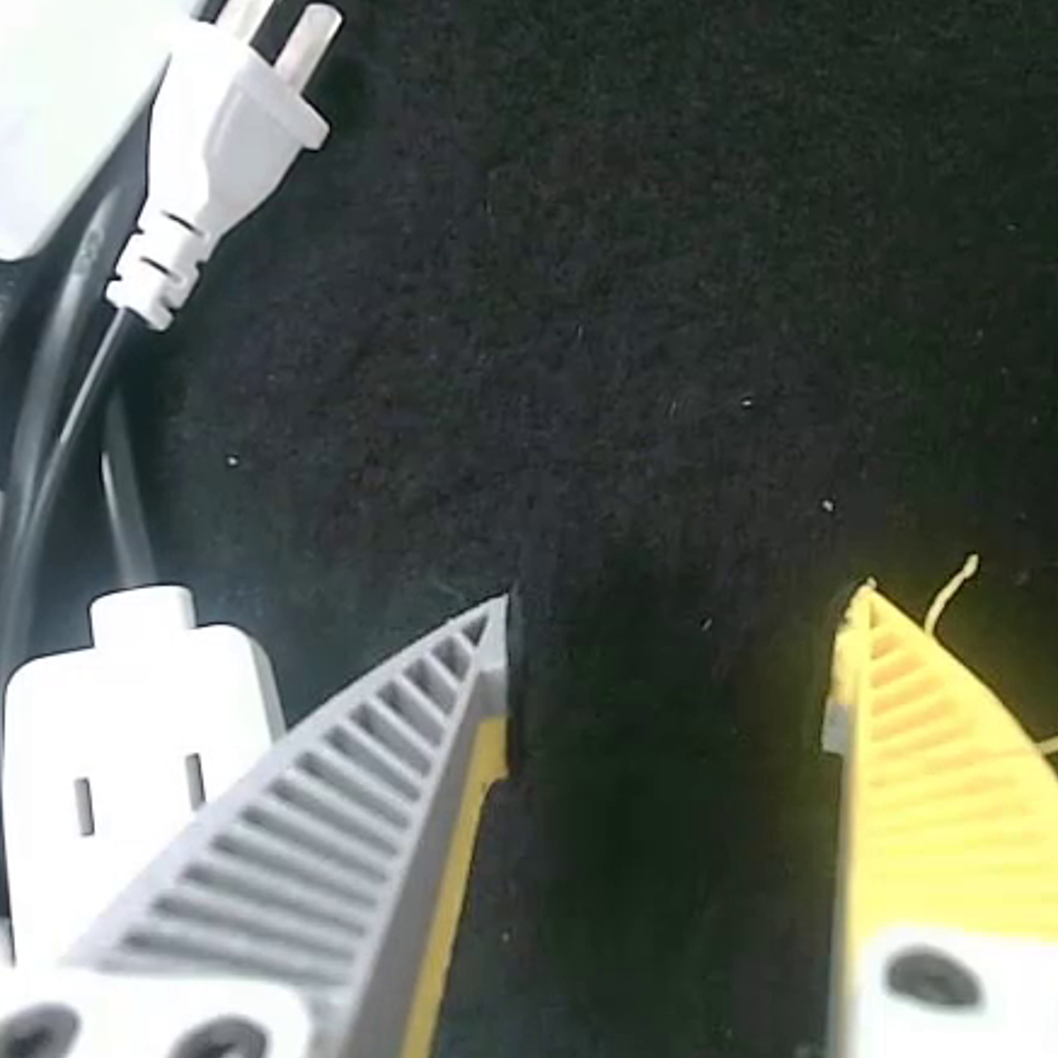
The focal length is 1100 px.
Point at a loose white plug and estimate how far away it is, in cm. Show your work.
Pixel: (228, 134)
Endpoints: (152, 121), (298, 155)
Span in pixels = √((298 − 152)² + (155 − 121)²) = 150 px
Physical span ≈ 1.9 cm
Distance = focal length × physical span ÷ span in pixels = 1100 × 1.9 ÷ 150 = 13.9 cm
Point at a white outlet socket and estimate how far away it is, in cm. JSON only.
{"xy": [129, 744], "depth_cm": 12.5}
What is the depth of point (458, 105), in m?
0.168
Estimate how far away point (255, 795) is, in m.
0.097
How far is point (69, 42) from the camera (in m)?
0.136
